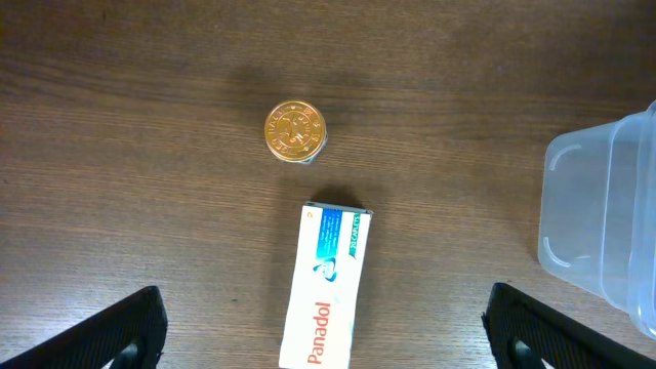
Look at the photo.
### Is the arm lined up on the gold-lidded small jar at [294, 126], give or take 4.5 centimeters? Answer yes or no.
Yes

